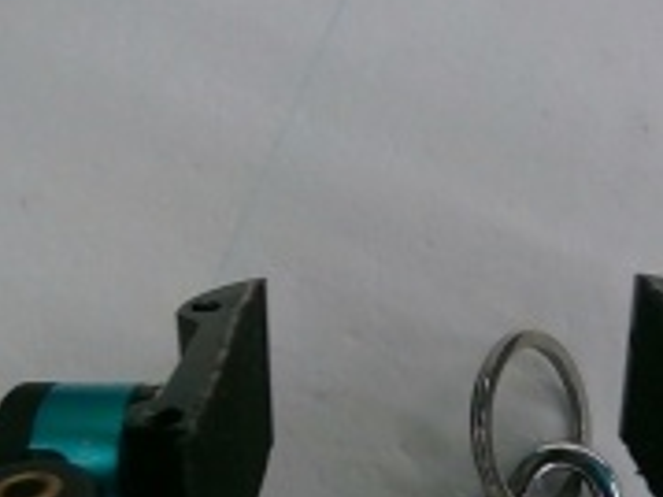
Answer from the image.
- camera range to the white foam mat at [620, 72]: 15.5 centimetres
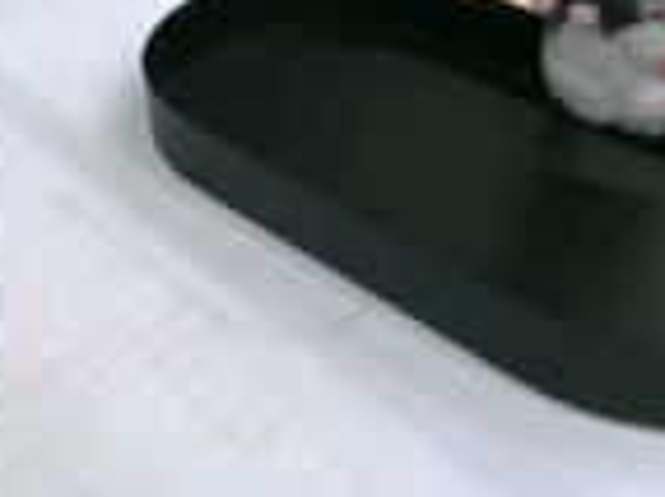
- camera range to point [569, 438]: 28.5 centimetres
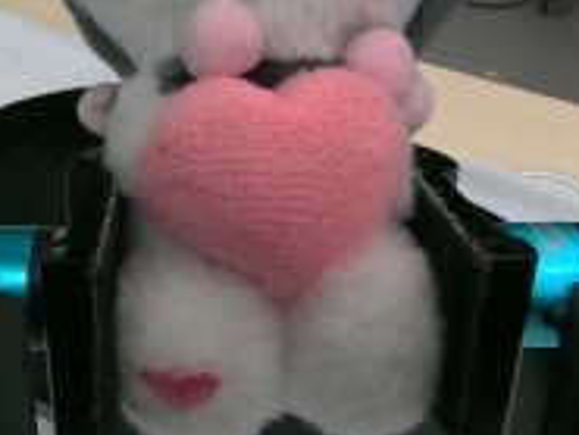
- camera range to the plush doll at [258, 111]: 7.4 centimetres
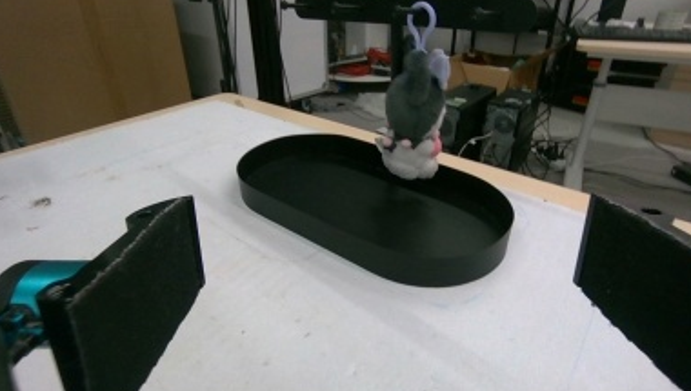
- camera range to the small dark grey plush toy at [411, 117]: 35.1 centimetres
